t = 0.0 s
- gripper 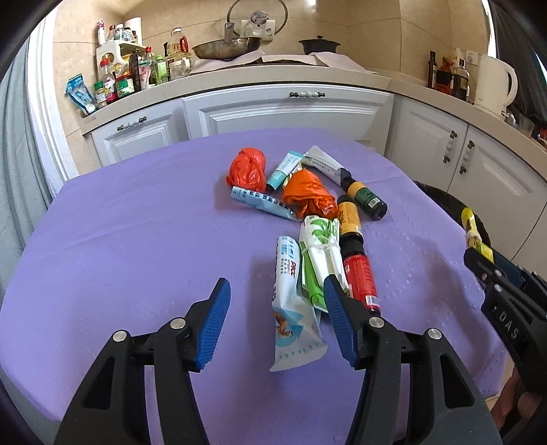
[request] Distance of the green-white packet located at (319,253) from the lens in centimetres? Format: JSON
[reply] {"result_cm": 14.9}
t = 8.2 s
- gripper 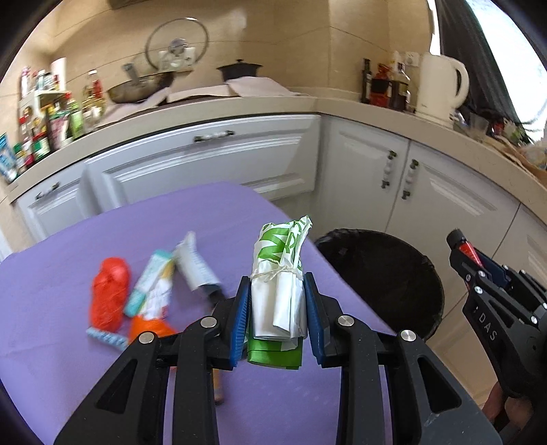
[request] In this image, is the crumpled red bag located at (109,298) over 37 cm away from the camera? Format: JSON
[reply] {"result": false}
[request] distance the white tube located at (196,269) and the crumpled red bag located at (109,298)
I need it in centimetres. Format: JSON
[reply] {"result_cm": 10.2}
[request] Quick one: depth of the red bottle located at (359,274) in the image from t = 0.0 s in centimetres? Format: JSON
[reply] {"result_cm": 14.4}
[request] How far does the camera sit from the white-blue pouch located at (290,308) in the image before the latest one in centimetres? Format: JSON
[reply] {"result_cm": 12.1}
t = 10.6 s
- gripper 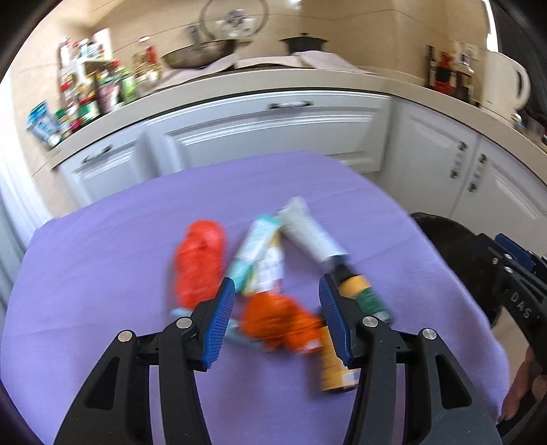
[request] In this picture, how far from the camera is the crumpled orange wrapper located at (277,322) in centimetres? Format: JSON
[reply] {"result_cm": 12.6}
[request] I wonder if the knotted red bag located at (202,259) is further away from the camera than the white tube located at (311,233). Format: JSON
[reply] {"result": false}
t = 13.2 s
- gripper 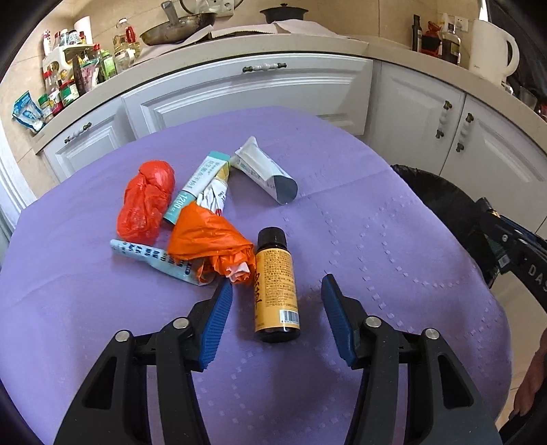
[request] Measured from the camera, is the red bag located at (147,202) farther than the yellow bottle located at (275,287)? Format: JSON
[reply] {"result": true}
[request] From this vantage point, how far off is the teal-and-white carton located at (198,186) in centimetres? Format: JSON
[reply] {"result_cm": 17.2}
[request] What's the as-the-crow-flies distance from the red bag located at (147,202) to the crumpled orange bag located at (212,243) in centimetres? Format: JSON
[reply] {"result_cm": 7.6}
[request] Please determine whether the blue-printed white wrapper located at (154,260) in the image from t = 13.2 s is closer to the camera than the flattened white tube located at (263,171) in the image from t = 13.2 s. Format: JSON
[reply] {"result": true}
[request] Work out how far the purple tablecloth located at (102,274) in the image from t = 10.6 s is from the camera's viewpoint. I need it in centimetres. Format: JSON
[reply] {"result_cm": 20.0}
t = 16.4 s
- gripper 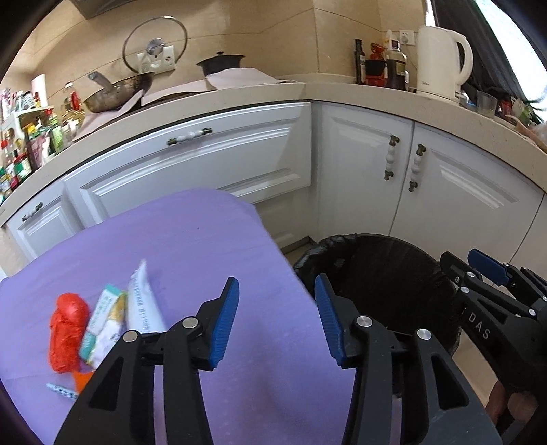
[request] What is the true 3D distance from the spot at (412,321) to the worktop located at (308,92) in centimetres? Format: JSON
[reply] {"result_cm": 68.6}
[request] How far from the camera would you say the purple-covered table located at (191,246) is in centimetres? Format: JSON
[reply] {"result_cm": 23.6}
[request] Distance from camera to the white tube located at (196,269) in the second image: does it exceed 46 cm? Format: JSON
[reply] {"result": false}
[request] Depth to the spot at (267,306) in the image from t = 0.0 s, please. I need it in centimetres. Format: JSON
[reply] {"result_cm": 15.0}
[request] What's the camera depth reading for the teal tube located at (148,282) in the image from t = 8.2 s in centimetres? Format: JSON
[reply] {"result_cm": 19.2}
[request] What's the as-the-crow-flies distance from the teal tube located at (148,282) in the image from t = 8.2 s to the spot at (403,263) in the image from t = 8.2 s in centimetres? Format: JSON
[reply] {"result_cm": 44.7}
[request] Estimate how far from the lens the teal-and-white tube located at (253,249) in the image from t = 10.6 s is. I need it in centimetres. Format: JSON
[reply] {"result_cm": 19.5}
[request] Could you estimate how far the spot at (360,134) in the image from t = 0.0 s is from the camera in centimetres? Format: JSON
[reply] {"result_cm": 71.2}
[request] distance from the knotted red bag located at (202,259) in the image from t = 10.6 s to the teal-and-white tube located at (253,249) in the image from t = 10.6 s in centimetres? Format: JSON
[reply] {"result_cm": 5.0}
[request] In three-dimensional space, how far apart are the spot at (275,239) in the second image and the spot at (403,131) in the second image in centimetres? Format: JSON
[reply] {"result_cm": 51.5}
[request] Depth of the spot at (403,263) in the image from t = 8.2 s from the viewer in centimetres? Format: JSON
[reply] {"result_cm": 38.0}
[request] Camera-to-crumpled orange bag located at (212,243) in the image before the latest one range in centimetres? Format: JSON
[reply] {"result_cm": 11.3}
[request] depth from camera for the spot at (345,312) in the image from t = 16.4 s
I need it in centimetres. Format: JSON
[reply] {"result_cm": 8.5}
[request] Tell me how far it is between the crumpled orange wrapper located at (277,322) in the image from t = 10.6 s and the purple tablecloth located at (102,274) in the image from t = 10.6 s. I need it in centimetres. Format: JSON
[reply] {"result_cm": 24.0}
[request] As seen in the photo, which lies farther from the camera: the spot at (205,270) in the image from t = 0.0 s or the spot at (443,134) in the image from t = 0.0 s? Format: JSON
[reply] {"result": "spot at (443,134) in the image from t = 0.0 s"}
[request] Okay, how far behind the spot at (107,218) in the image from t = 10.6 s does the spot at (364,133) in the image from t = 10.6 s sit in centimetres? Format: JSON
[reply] {"result_cm": 33.6}
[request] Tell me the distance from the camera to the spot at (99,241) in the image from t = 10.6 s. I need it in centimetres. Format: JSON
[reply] {"result_cm": 24.3}
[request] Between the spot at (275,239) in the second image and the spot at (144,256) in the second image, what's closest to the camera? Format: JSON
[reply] {"result": "spot at (275,239) in the second image"}
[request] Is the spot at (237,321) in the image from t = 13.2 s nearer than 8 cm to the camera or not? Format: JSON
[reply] {"result": false}
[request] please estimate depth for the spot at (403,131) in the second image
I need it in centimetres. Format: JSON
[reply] {"result_cm": 42.4}
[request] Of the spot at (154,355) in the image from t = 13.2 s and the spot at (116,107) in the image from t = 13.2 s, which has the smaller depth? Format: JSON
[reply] {"result": "spot at (154,355) in the image from t = 13.2 s"}
